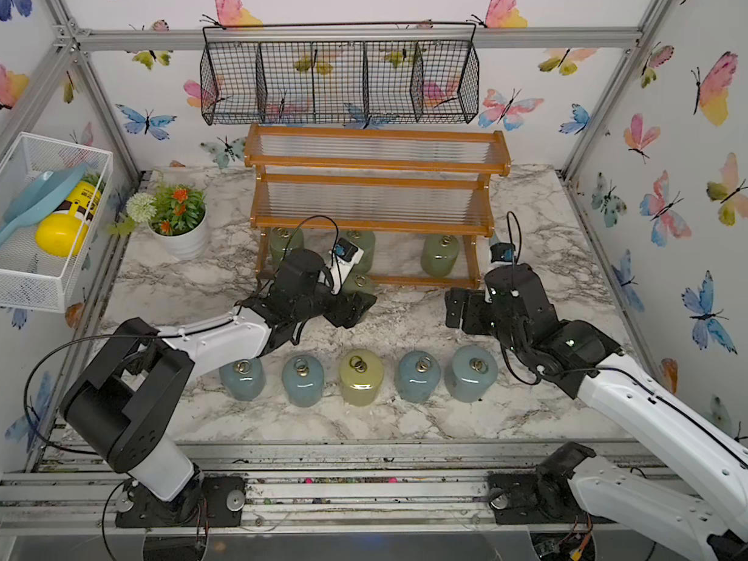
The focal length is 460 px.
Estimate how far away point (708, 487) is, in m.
0.44
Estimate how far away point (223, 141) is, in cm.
119.6
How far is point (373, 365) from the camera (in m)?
0.81
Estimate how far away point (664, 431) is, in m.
0.47
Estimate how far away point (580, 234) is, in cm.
111.0
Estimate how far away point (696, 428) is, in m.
0.46
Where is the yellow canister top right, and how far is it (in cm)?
(362, 374), 80.5 cm
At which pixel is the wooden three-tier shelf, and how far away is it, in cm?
(413, 206), 116.5 cm
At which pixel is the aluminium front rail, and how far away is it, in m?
(361, 486), 0.778 m
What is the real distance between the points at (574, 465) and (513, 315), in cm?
25.5
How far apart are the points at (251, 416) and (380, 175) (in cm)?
68.2
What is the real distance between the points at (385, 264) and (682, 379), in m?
0.62
